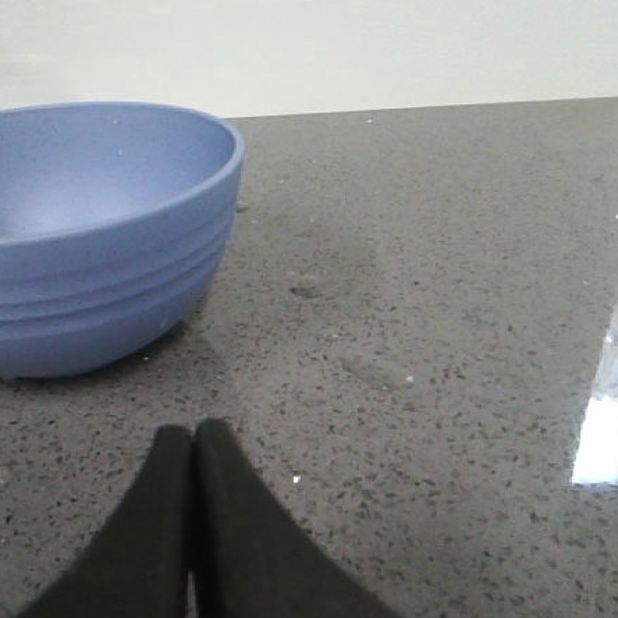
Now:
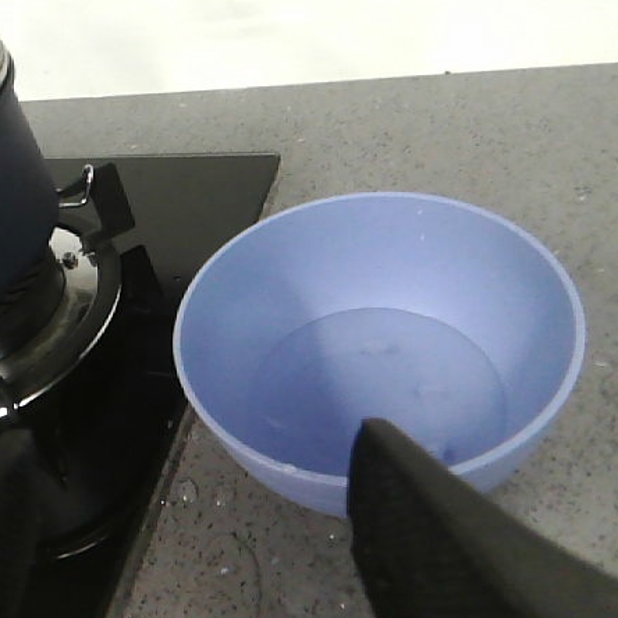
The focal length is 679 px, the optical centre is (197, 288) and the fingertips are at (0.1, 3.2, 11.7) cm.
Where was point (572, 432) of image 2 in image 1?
[262, 317]
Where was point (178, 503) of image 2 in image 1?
out of view
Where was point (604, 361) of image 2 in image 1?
[294, 271]
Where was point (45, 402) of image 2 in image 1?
out of view
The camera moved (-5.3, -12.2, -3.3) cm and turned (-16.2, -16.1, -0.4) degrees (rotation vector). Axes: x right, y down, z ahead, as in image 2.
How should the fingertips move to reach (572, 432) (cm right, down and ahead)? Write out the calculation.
Match in image 1: (262, 317)
Lens distortion: small
With the camera's turn undone = (262, 317) rotated by (16.2, 16.1, 0.4) degrees = (472, 117)
Shift in y = 117 − 432 = -315 px
Pixels from centre = 117 − 288 = -171 px
Depth = (focal length × move down − pixels from centre × move ahead) ÷ shift = (679 × (-12.2) − (-171) × (-3.3)) ÷ (-315) = (-8283.8 − 564.3) ÷ (-315) = -8848.1 ÷ (-315) = 28.1 cm
Right of the camera ≈ 15.3 cm
Down from the camera ≈ 5.9 cm
Offset = (right, down, depth) − fingertips = (15.3, 5.9, 28.1) − (0.1, 3.2, 11.7) = (15.2, 2.7, 16.4) cm
Between the fingers? no
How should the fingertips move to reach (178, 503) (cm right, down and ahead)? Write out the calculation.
Match in image 1: out of view, so can't triangulate
Estimated depth ≈ 30.0 cm
Right of the camera = (x − centre x) × depth ÷ focal length = (178 − 197) × 30.0 ÷ 679 = -0.8 cm
Down from the camera = (y − centre y) × depth ÷ focal length = (503 − 288) × 30.0 ÷ 679 = 9.5 cm
Offset = (right, down, depth) − fingertips = (-0.8, 9.5, 30.0) − (0.1, 3.2, 11.7) = (-0.9, 6.3, 18.3) cm
Between the fingers? no
